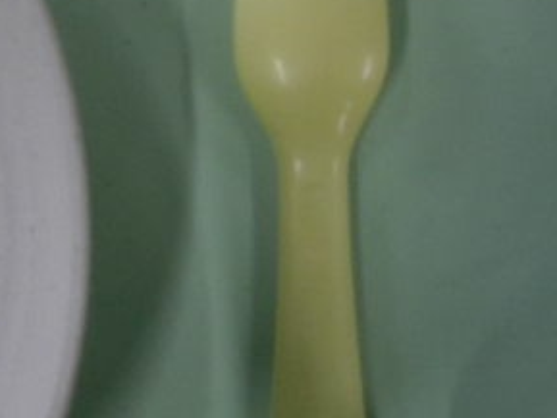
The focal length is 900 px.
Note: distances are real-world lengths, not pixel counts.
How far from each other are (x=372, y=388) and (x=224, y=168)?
1.91 inches

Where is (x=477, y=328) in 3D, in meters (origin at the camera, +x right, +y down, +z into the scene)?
(0.036, 0.022, 0.163)

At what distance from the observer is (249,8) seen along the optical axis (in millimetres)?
149

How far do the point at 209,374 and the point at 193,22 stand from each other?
0.063 m

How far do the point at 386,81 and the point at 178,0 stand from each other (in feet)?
0.128

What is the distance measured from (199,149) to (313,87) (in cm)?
2.5

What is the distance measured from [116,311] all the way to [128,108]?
0.036 meters

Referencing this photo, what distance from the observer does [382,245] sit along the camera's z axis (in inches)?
6.33

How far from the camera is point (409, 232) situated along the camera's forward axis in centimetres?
16.1

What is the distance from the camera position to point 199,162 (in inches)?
6.25

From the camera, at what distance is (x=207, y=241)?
16.0 centimetres

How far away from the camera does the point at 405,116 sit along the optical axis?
0.519 feet

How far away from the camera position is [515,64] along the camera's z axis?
0.157 meters

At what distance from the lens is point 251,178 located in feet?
0.522

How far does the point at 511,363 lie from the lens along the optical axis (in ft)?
0.537

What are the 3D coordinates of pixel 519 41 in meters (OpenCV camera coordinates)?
(0.042, -0.029, 0.157)

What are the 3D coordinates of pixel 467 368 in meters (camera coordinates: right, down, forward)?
(0.035, 0.029, 0.164)
